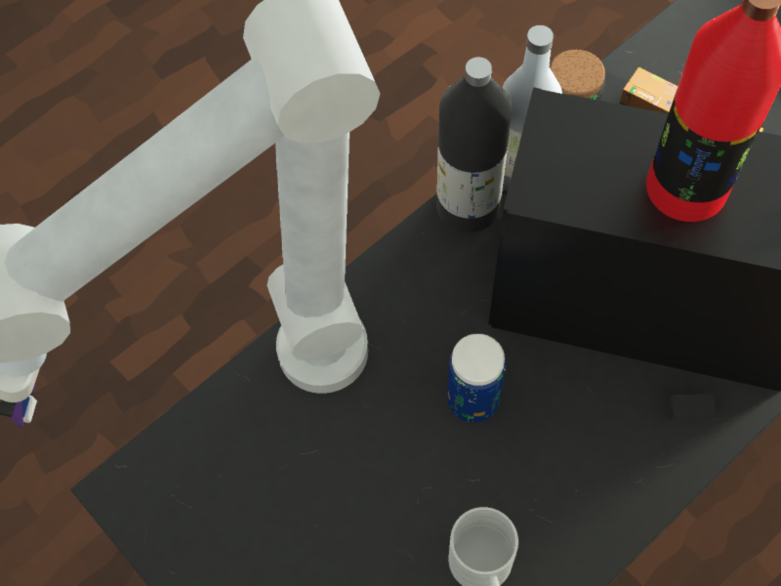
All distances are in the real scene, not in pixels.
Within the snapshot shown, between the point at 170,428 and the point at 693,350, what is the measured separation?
2.183 ft

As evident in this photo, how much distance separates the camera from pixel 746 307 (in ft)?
4.225

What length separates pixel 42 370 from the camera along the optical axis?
2216 millimetres

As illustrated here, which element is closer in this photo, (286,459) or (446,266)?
(286,459)

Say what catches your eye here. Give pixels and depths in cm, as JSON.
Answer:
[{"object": "jar", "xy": [475, 377], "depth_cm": 132.7}]

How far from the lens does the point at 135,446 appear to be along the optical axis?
144.8 centimetres

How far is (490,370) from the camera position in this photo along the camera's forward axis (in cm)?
133.1

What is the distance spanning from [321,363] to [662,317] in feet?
1.389

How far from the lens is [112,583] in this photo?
2.034 m

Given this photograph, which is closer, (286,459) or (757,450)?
(286,459)

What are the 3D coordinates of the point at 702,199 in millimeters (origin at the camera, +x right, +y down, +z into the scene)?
(323, -97, 1184)

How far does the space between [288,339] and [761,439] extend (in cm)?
114.2

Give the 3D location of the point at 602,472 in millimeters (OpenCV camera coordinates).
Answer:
(264, 222, 1420)

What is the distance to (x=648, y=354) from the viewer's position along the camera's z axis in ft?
4.789

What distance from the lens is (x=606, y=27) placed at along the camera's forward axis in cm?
254.6

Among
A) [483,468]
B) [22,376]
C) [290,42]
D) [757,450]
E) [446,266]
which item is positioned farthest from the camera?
[757,450]

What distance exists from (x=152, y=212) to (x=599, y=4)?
1813 millimetres

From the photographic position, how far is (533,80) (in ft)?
4.571
